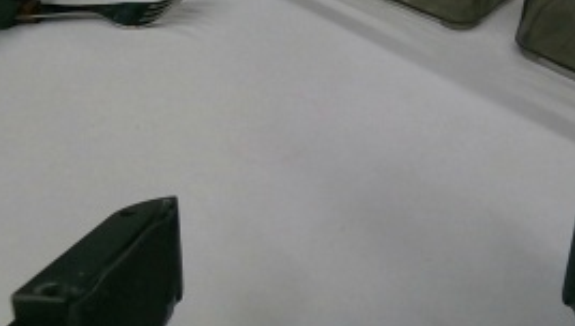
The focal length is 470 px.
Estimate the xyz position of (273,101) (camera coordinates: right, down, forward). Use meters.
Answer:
(-0.005, -0.026, 0.200)

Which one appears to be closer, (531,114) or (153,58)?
(531,114)

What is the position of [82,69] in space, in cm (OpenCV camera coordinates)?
(-10.1, -4.6, 24.2)

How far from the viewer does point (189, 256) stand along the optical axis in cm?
15.7

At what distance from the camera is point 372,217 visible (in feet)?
0.502

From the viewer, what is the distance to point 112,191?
18.2 centimetres

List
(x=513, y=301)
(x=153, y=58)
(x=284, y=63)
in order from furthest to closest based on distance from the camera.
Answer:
(x=153, y=58) → (x=284, y=63) → (x=513, y=301)

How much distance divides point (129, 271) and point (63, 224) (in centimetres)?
11.9

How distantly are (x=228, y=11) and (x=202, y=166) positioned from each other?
10.9cm

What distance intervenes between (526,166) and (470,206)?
0.027 meters

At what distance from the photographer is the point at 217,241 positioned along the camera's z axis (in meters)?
0.159

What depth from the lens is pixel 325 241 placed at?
0.494ft

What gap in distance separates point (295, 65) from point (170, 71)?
6.0 centimetres

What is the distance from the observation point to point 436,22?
0.217 meters

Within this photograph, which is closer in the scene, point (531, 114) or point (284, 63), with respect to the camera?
point (531, 114)

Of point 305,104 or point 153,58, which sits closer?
point 305,104

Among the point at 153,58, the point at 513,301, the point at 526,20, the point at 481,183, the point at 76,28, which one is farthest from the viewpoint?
the point at 76,28

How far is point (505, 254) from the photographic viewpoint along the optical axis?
13.6 centimetres

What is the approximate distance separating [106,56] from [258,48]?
0.261ft

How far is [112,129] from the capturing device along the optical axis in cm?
20.7

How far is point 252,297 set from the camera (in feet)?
0.468

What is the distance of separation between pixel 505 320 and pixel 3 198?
0.186 metres

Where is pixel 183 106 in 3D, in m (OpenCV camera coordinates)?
(-0.045, -0.025, 0.209)
